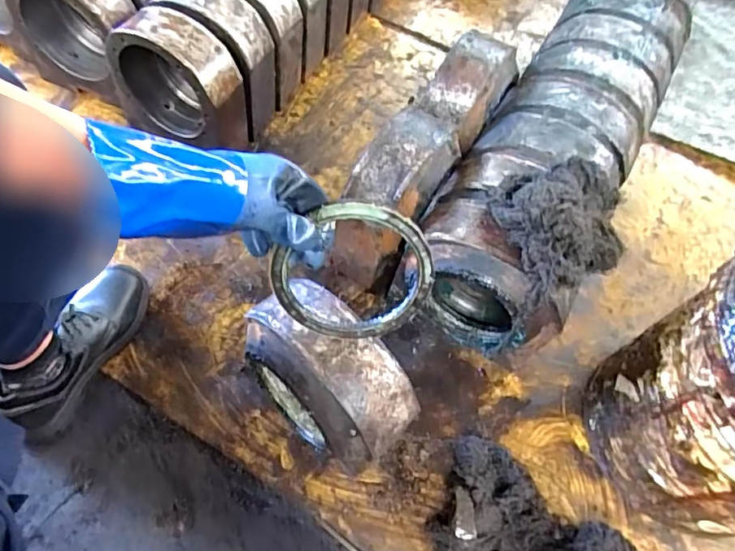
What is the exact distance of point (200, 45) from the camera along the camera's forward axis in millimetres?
808

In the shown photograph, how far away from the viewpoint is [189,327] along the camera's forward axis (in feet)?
2.682

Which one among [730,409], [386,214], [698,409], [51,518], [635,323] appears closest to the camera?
[386,214]

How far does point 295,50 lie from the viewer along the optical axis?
39.84 inches

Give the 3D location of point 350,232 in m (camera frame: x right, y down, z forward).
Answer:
(-0.028, -0.066, 0.806)

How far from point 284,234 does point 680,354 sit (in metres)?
0.480

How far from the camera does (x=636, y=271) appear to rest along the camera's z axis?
98.2 cm

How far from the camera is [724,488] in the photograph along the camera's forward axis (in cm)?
60.6

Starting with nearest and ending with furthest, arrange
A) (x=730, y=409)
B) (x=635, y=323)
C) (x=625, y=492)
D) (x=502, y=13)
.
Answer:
(x=730, y=409), (x=625, y=492), (x=635, y=323), (x=502, y=13)

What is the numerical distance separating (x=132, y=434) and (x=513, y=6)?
129.5cm

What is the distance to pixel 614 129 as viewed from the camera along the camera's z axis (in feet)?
2.650

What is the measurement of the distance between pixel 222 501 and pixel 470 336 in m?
0.421

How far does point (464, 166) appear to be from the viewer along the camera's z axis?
0.806 meters

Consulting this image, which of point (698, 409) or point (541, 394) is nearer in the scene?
point (698, 409)

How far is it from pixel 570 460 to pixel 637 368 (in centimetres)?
18.2

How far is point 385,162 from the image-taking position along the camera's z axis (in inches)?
28.90

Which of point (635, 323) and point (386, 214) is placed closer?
point (386, 214)

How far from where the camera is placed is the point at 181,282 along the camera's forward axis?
0.851 m

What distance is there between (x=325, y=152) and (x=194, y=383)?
1.683 feet

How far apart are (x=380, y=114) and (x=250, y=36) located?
1.077 ft

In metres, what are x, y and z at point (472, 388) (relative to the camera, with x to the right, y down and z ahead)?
(0.161, 0.175, 0.834)

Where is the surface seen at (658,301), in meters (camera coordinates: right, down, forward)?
(0.496, 0.044, 0.946)

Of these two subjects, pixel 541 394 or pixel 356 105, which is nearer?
pixel 541 394
